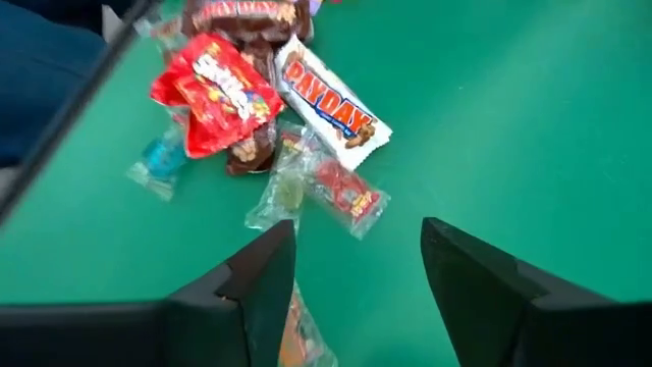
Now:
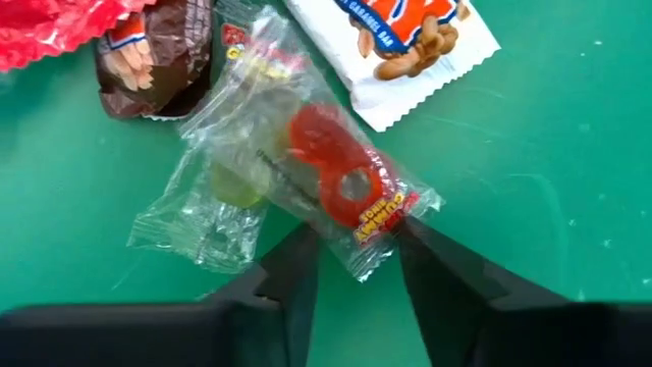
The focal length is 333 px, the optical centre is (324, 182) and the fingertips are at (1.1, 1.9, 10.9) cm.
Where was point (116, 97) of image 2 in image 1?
[233, 166]
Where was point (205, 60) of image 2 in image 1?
[274, 147]
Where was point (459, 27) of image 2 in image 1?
[375, 125]
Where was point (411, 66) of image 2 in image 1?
[359, 142]
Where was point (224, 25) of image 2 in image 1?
[281, 133]
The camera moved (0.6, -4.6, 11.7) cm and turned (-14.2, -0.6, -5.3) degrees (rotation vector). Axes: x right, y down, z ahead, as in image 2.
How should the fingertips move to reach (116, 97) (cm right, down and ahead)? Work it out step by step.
Match in image 1: (233, 166)
Lens distortion: small
With the camera's turn undone = (233, 166) rotated by (14.2, 0.6, 5.3) degrees = (238, 72)
Disparity in x = 238 - 116 = 122 px
Pixels from centre = 238 - 324 = -86 px
Depth = (focal length · move right - pixels from centre · move ahead) / disparity = (333 · 0.6 - (-86) · 11.7) / 122 = (199.8 - (-1006.2)) / 122 = 1206 / 122 = 9.9 cm
Right of the camera = (x - centre x) · depth / focal length = (116 - 324) · 9.9 / 333 = -6.2 cm
Down from the camera = (y - centre y) · depth / focal length = (97 - 182) · 9.9 / 333 = -2.5 cm
Offset = (right, down, depth) - fingertips = (-6.2, -2.5, 9.9) - (1.1, 1.9, 10.9) = (-7.3, -4.4, -1.0) cm
If I closed now, would that point be between the fingertips? no
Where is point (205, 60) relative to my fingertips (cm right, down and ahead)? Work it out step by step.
Match in image 1: (274, 147)
Lens distortion: small
With the camera's turn undone = (274, 147) rotated by (14.2, 0.6, 5.3) degrees = (282, 55)
Disparity in x = 282 - 205 = 77 px
Pixels from centre = 282 - 324 = -42 px
Depth = (focal length · move right - pixels from centre · move ahead) / disparity = (333 · 0.6 - (-42) · 11.7) / 77 = (199.8 - (-491.4)) / 77 = 691.2 / 77 = 9.0 cm
Right of the camera = (x - centre x) · depth / focal length = (205 - 324) · 9.0 / 333 = -3.2 cm
Down from the camera = (y - centre y) · depth / focal length = (60 - 182) · 9.0 / 333 = -3.3 cm
Offset = (right, down, depth) - fingertips = (-3.2, -3.3, 9.0) - (1.1, 1.9, 10.9) = (-4.3, -5.2, -1.9) cm
If I closed now, would that point be between the fingertips? no
